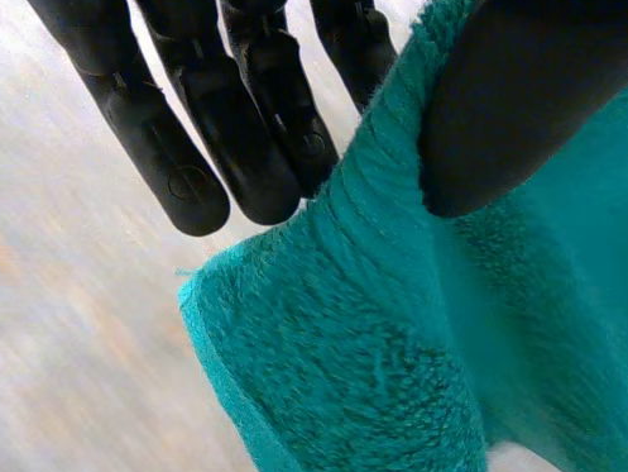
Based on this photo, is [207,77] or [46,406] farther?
[46,406]

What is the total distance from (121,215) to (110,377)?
0.16 meters

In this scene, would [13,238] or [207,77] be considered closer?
[207,77]

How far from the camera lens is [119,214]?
1.639 ft

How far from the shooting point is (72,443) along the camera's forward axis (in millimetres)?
477

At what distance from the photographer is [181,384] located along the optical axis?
502mm

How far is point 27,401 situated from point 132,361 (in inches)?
3.99

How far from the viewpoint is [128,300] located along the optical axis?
1.623ft

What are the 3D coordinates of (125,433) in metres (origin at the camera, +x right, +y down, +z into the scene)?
(-0.182, 0.191, 0.484)

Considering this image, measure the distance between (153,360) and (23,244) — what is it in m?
0.17

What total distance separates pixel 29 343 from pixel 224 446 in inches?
8.40

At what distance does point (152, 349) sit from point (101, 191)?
16.6 cm

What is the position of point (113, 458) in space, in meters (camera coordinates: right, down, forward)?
(-0.193, 0.214, 0.481)

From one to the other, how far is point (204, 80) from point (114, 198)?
0.41 m

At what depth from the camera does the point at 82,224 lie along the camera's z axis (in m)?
0.49

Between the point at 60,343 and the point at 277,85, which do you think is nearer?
the point at 277,85

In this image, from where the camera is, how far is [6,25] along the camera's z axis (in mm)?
502

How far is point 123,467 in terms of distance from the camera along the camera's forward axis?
18.94 inches

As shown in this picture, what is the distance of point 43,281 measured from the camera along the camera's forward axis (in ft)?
1.60

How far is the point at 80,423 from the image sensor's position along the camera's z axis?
0.48 meters

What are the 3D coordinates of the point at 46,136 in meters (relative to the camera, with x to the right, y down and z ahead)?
(-0.268, -0.100, 0.497)
